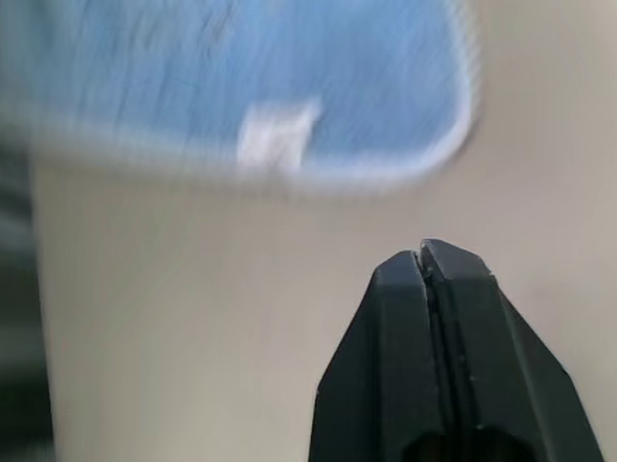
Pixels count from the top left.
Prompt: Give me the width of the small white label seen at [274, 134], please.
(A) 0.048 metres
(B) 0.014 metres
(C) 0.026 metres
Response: C

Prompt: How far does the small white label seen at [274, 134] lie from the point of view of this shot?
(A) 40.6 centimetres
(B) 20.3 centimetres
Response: B

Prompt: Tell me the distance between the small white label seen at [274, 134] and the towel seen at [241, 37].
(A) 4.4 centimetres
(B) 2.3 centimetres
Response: A

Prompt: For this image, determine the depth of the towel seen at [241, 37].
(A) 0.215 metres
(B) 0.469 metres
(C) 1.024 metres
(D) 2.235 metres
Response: A

